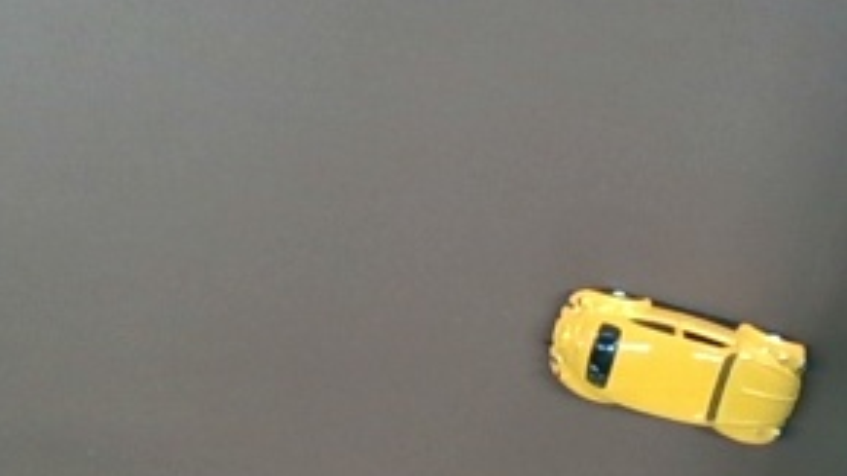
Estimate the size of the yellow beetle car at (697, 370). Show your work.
True size ≈ 10.4 cm
Endpoints: (552, 330), (794, 397)
Size in pixels = √((794 - 552)² + (397 - 330)²) = 251 px
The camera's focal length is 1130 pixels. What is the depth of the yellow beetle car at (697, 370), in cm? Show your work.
Distance from the camera = focal length × true size / size in pixels = 1130 × 10.4 / 251 = 46.8 cm
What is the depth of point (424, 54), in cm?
45.7
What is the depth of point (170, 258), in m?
0.485
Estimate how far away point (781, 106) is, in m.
0.459
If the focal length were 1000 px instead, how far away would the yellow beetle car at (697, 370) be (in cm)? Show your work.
Distance from the camera = focal length × true size / size in pixels = 1000 × 10.4 / 251 = 41.4 cm
